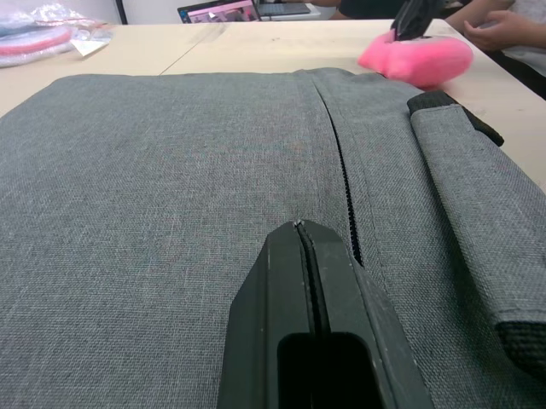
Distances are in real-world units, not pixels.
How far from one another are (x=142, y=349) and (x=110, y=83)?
206 millimetres

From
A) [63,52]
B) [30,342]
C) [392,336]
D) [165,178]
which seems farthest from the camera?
[63,52]

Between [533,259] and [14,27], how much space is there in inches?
28.71

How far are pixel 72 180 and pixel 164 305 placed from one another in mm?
74

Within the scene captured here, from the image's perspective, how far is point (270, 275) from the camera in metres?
0.072

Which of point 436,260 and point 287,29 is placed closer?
point 436,260

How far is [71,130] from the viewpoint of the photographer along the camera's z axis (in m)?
0.167

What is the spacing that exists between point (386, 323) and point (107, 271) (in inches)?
3.08

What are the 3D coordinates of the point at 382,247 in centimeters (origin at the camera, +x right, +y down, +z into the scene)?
(3.2, 1.2, 9.7)

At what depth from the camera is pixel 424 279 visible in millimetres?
90

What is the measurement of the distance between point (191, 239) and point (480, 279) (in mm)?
80

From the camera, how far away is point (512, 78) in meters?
0.381

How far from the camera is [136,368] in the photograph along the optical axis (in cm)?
8.2

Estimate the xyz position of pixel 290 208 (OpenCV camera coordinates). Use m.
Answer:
(0.006, 0.001, 0.110)

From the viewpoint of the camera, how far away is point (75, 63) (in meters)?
0.471

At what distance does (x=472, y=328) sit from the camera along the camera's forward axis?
0.260 ft

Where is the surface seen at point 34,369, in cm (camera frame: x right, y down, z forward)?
(-6.2, 4.3, 8.7)

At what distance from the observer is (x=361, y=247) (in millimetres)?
97

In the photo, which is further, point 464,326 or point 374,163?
point 374,163

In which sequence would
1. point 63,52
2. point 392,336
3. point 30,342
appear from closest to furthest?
point 392,336, point 30,342, point 63,52

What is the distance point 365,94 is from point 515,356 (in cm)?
15.9

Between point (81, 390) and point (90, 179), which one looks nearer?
point (81, 390)

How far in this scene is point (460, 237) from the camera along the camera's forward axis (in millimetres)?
92
